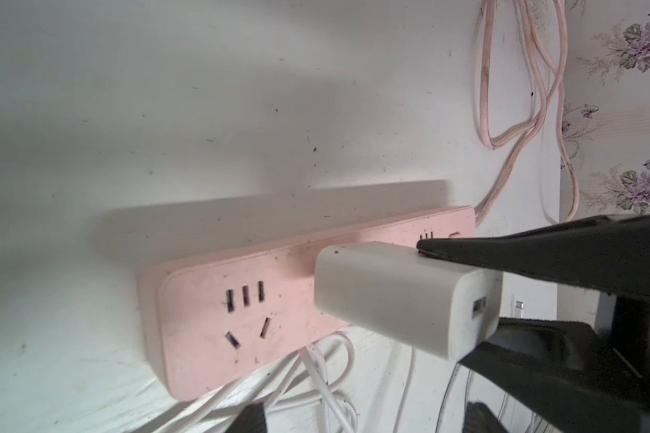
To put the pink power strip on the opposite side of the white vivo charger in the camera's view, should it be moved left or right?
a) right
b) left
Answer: a
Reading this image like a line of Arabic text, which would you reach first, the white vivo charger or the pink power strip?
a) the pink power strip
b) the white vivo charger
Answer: b
